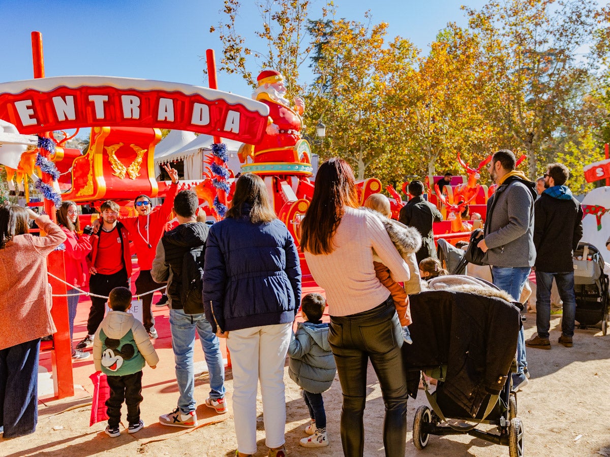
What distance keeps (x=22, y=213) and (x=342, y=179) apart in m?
2.43

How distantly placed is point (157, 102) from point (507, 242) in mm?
3763

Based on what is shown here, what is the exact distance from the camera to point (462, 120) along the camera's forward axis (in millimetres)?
22625

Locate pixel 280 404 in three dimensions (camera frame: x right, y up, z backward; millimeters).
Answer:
(-143, -1045, -2861)

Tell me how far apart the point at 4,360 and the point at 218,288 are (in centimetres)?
186

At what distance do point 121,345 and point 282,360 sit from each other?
118cm

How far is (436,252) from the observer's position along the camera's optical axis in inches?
250

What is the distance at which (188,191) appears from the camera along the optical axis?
11.5ft

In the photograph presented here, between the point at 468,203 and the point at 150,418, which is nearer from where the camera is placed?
the point at 150,418

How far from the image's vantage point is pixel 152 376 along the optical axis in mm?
4508

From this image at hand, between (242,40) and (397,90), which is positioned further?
(397,90)

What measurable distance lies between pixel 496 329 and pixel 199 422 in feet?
7.19

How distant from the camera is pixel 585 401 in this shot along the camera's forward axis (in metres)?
3.76

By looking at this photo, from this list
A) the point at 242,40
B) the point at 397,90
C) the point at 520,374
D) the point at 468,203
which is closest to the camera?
the point at 520,374

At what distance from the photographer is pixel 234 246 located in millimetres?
2729

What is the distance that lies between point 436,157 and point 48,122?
2096 cm

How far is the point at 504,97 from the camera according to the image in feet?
73.7

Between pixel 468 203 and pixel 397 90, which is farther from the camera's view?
pixel 397 90

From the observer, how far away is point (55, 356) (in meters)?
3.98

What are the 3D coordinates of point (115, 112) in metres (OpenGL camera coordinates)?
(-1.99, 1.22, -5.09)

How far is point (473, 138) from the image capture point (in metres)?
23.6

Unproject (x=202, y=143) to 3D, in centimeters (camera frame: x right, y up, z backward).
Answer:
(-426, 353, -2003)

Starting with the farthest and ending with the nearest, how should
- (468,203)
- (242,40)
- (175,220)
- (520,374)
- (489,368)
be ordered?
1. (242,40)
2. (468,203)
3. (175,220)
4. (520,374)
5. (489,368)
